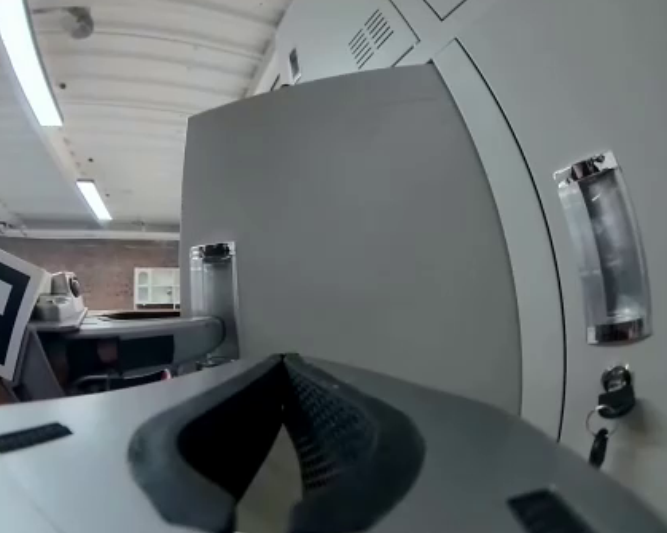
Prompt: Tell me which of point (416, 123) and point (117, 185) is more distant from the lens.
Response: Point (117, 185).

Prompt: For this image, determine the depth of point (174, 151). A rough figure will do.
Response: Roughly 2.0 meters.

Prompt: Depth estimate for point (97, 261), please. A rough figure will do.
Response: Roughly 2.9 meters.

Prompt: Could you work out the distance between point (144, 213) and point (416, 123)? A rough figure will do.
Response: Roughly 4.3 meters.

Prompt: Which sits further from the lens, point (144, 213) or point (473, 346)?
Response: Point (144, 213).

Prompt: Measure how far point (411, 291) and point (97, 261) are from each other. A rough figure will do.
Response: Roughly 4.8 meters.

